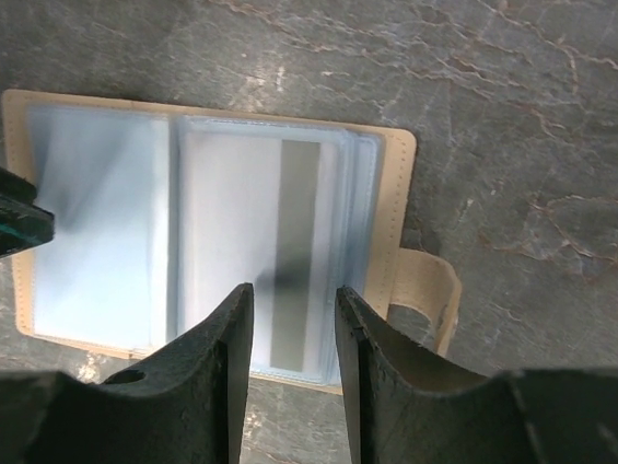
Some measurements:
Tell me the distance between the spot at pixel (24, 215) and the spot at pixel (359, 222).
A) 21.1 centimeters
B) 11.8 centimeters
B) 11.8 centimeters

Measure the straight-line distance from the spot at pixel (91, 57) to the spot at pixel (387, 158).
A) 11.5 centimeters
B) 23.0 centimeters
A) 11.5 centimeters

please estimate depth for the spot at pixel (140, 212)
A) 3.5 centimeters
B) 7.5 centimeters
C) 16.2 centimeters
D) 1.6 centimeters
C) 16.2 centimeters

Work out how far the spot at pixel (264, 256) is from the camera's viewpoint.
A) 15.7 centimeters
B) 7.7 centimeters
A) 15.7 centimeters

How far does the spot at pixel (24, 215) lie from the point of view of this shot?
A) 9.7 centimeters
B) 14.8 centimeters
B) 14.8 centimeters

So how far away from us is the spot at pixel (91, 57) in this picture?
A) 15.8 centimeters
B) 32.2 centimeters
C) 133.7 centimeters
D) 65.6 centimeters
A) 15.8 centimeters

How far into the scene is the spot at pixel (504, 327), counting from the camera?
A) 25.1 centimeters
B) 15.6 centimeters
B) 15.6 centimeters

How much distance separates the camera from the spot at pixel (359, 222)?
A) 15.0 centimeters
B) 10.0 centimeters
A) 15.0 centimeters

